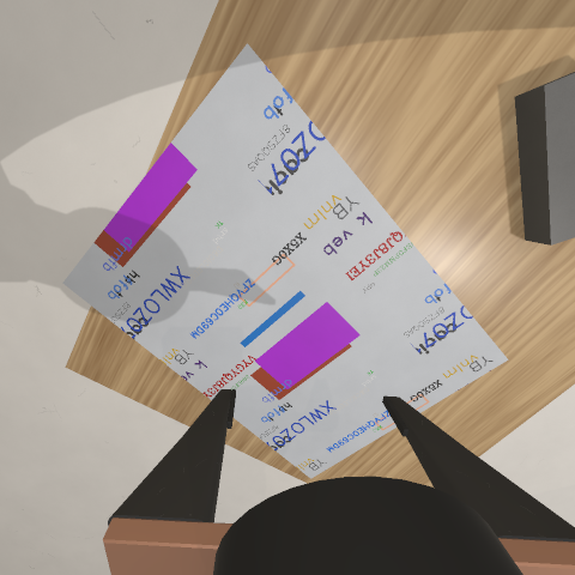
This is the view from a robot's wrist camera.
1. Need to align with the block at pixel <570, 152>: what's my horizontal and vertical correction?
14.8 cm to the right, 12.0 cm up
2. relative position of the sheet of paper at pixel <279, 279> wrt fingertips in gripper coords
1.1 cm to the left, 3.7 cm up, 8.1 cm forward
3. How far should the end effector advance along its axis to be level with the block at pixel <570, 152>?
5.9 cm
